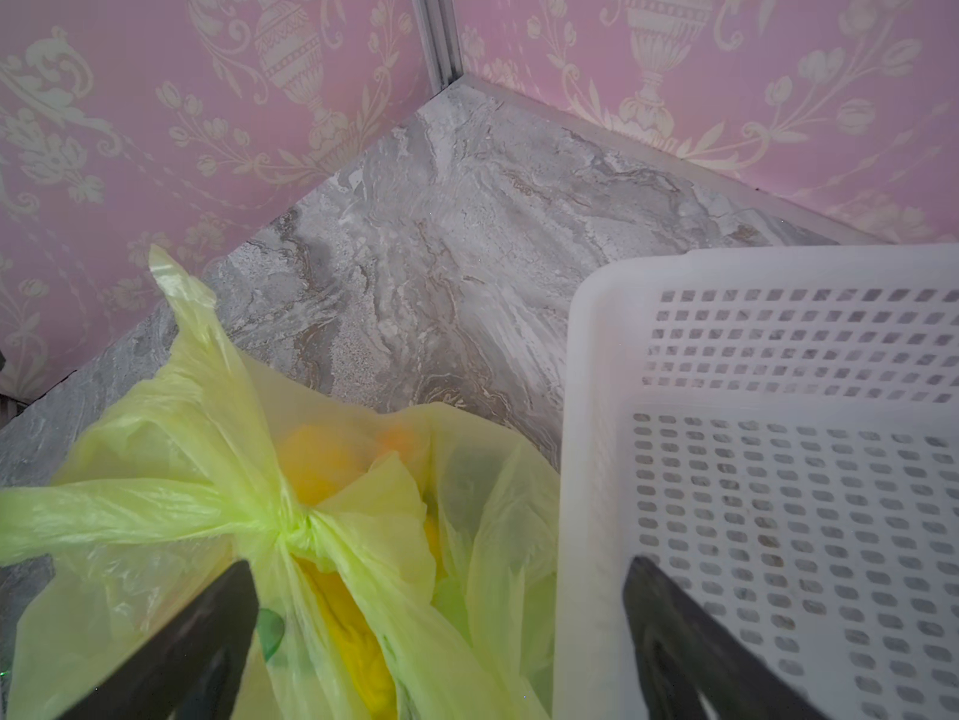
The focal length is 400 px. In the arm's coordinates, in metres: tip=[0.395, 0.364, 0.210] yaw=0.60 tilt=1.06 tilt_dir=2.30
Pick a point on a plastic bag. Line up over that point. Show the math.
Plastic bag: pixel (171, 493)
Going straight down, the gripper lands at: (505, 612)
Error right in the picture ≈ -0.104 m
Error up in the picture ≈ 0.031 m
Picture right, in the arm's axes = (cos(yaw), sin(yaw)) = (cos(0.60), sin(0.60)) = (0.825, 0.565)
Picture up, in the arm's axes = (-sin(yaw), cos(yaw)) = (-0.565, 0.825)
Move = error right * picture right + error up * picture up = -0.104 * (0.825, 0.565) + 0.031 * (-0.565, 0.825) = (-0.103, -0.033) m
Goal = tip + move = (0.395, 0.364) + (-0.103, -0.033) = (0.292, 0.331) m
Length of the move = sqrt((-0.103)^2 + (-0.033)^2) = 0.108 m
Lined up before moving (within 0.02 m)? 0.108 >= 0.02, so no
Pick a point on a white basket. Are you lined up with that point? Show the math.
White basket: pixel (787, 446)
Going straight down, the gripper lands at: (505, 612)
Error right in the picture ≈ 0.188 m
Error up in the picture ≈ 0.081 m
Picture right, in the arm's axes = (cos(yaw), sin(yaw)) = (cos(0.60), sin(0.60)) = (0.825, 0.565)
Picture up, in the arm's axes = (-sin(yaw), cos(yaw)) = (-0.565, 0.825)
Move = error right * picture right + error up * picture up = 0.188 * (0.825, 0.565) + 0.081 * (-0.565, 0.825) = (0.109, 0.173) m
Goal = tip + move = (0.395, 0.364) + (0.109, 0.173) = (0.504, 0.537) m
Length of the move = sqrt(0.109^2 + 0.173^2) = 0.204 m
Lined up (within 0.02 m)? 0.204 >= 0.02, so no
